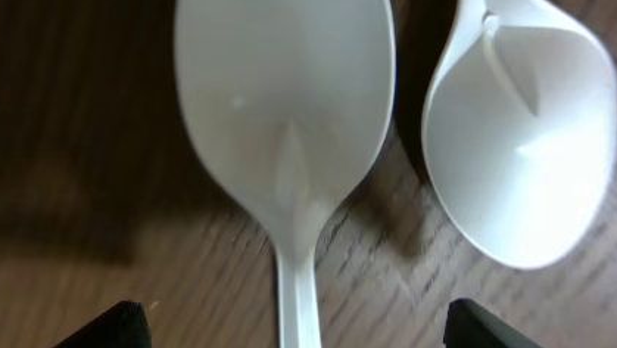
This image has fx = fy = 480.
In three-dimensional space, how far apart are the point at <19, 311> and the point at <560, 341> (centimeters)? Digits only.
Answer:
13.5
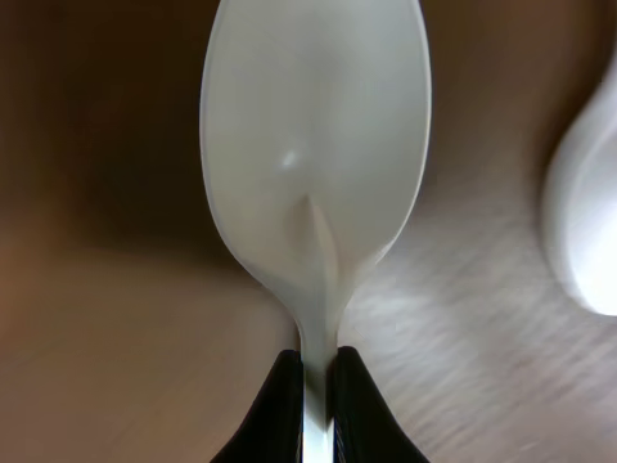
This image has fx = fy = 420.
In three-dimensional space, how far apart are the point at <469, 46> and the point at <496, 207> (centimeters)? Digits only.
Answer:
4.2
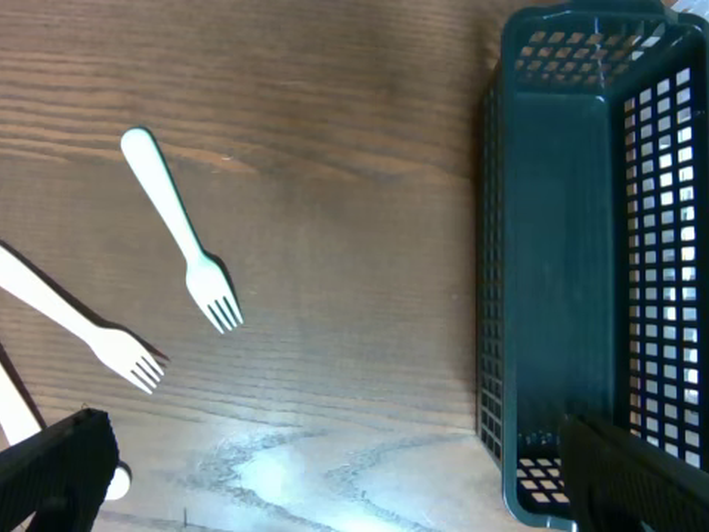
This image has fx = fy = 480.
In three-dimensional space, how far apart are the point at <429, 384> and the point at <315, 314> (centimeters)? Digits only.
Answer:
9.7
